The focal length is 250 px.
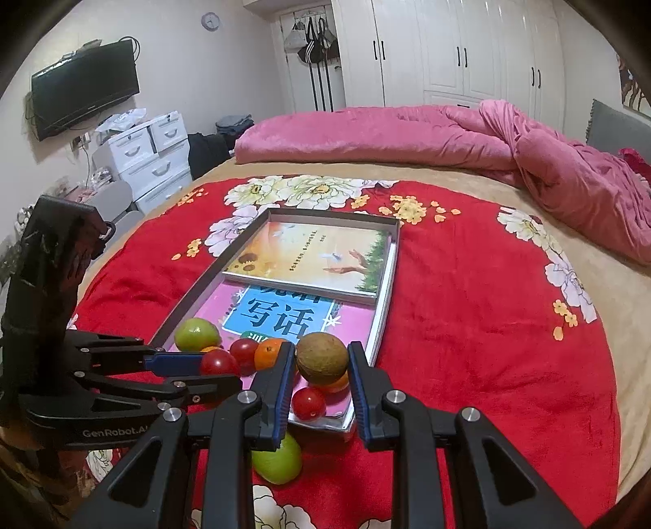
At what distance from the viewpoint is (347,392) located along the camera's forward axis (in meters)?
0.205

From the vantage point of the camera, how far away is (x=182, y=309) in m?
0.270

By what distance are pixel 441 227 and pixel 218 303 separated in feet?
1.130

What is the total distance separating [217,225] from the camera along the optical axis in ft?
1.444

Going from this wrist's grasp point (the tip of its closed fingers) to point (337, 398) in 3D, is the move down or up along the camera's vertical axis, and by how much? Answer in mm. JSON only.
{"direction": "down", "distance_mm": 62}

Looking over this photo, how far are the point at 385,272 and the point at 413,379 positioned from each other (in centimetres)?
13.7

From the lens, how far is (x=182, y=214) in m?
0.509

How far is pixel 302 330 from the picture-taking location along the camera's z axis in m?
0.260

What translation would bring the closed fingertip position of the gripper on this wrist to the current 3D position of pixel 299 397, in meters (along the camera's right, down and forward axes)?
(-0.019, 0.053, 0.054)

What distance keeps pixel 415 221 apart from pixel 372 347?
0.240 meters

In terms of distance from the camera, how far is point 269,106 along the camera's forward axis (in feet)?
8.139

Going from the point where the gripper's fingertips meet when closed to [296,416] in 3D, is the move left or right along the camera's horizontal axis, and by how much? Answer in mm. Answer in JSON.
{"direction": "left", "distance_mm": 23}

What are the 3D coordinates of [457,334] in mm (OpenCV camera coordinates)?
(138, 51, 227)

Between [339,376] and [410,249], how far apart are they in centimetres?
27.0

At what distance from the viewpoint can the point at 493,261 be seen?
0.942 ft

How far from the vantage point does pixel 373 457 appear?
0.159 meters

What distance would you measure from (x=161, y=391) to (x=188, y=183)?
1678 mm

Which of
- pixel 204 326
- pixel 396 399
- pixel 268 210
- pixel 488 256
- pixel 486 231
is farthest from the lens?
pixel 268 210

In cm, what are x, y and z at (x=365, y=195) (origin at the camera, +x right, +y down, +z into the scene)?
(8.3, -17.3, 45.6)

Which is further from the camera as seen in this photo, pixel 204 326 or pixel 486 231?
pixel 486 231

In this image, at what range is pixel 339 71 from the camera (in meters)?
2.250

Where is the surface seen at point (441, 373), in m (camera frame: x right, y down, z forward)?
(0.111, 0.082, 0.204)

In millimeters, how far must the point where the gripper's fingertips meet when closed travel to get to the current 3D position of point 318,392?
75

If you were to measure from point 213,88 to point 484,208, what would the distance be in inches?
99.27

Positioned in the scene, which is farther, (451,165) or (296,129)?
(296,129)

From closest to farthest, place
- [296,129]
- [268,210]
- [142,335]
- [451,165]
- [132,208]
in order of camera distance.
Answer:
[142,335] → [268,210] → [451,165] → [296,129] → [132,208]

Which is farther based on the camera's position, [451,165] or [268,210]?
[451,165]
